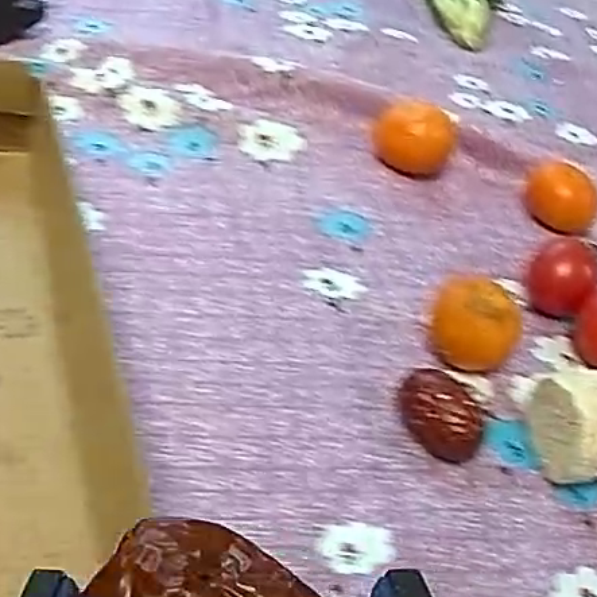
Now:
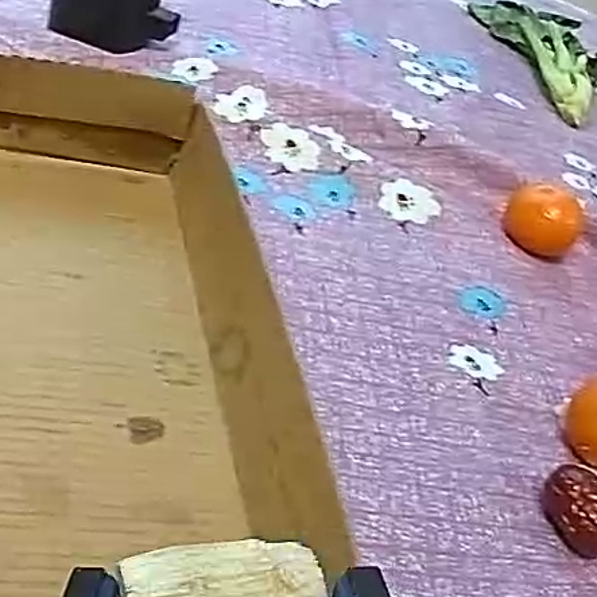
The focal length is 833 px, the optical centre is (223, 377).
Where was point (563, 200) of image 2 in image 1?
[429, 115]
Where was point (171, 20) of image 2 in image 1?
[36, 8]
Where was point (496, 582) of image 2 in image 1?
[342, 493]
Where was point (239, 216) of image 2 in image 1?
[64, 176]
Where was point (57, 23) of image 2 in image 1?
out of view
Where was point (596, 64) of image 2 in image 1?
out of view
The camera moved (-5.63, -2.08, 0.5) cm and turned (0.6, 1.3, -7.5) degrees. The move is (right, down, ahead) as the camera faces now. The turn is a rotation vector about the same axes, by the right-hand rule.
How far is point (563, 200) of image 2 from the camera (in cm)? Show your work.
Same point in image 1: (429, 115)
Lens distortion: too large to triangulate
Estimated depth ≈ 34.9 cm
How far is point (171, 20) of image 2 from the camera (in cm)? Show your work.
Same point in image 1: (36, 8)
Lens distortion: too large to triangulate
Estimated depth ≈ 40.5 cm
